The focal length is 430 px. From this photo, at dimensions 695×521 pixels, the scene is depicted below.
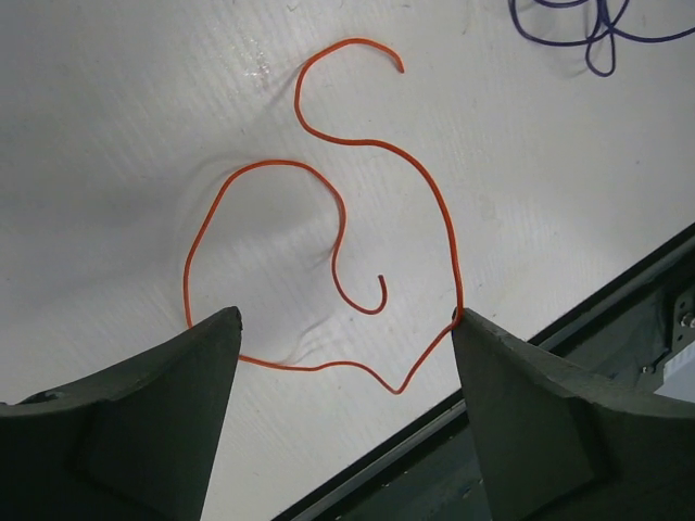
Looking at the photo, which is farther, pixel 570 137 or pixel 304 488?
pixel 304 488

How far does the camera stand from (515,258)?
0.259 m

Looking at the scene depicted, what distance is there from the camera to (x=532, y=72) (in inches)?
8.31

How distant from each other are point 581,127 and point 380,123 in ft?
0.425

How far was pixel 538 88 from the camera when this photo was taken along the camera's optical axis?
8.51 inches

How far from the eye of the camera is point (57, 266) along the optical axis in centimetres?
15.7

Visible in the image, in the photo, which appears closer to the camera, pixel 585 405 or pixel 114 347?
pixel 585 405

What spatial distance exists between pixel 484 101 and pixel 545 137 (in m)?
0.049

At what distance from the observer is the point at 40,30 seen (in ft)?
0.424

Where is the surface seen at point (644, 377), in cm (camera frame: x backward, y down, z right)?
(-38.2, 10.0, 26.7)

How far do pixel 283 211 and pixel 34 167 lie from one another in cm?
8.9

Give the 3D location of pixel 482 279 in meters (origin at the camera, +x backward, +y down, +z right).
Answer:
(-0.254, 0.007, 0.079)

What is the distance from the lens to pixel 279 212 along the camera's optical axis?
185 millimetres

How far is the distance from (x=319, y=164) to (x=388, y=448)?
0.195 meters

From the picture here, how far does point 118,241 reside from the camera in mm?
162

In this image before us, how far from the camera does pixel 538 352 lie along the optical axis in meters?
0.102

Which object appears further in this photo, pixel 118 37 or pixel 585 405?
pixel 118 37

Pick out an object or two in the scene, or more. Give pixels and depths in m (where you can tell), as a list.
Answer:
- orange cable (438, 195)
- black base rail (608, 325): 0.330 m
- dark blue cable (590, 40)
